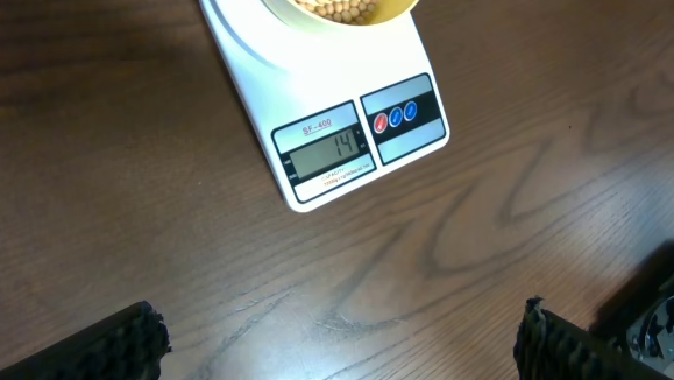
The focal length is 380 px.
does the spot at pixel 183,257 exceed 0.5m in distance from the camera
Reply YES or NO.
NO.
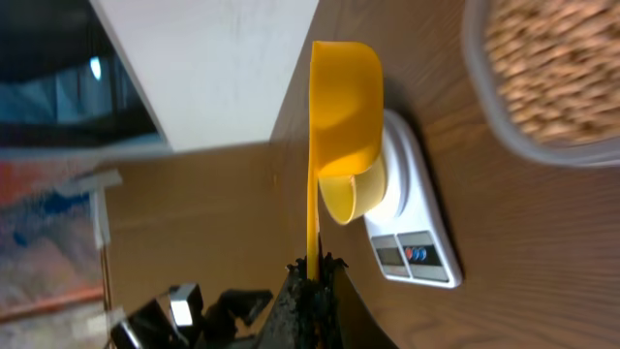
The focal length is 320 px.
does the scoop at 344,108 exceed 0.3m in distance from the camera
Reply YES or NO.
NO.
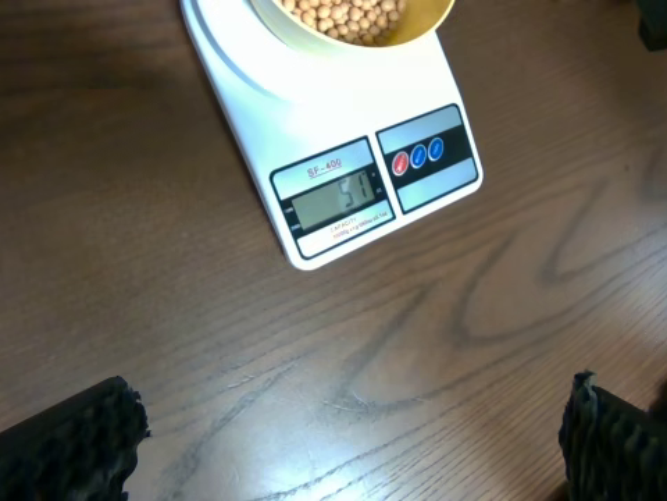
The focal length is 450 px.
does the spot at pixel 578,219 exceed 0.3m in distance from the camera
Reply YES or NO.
YES.
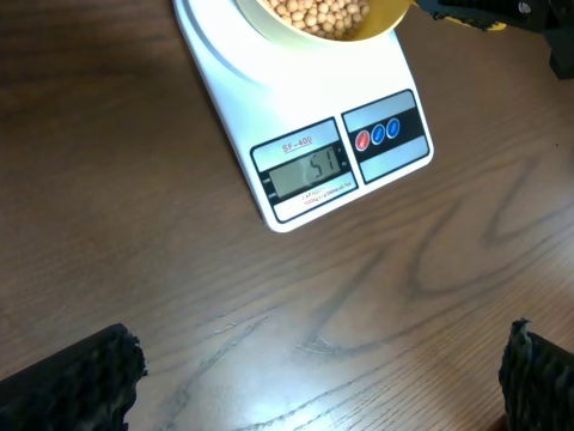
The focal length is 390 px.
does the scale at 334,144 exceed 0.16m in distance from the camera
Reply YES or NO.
YES.
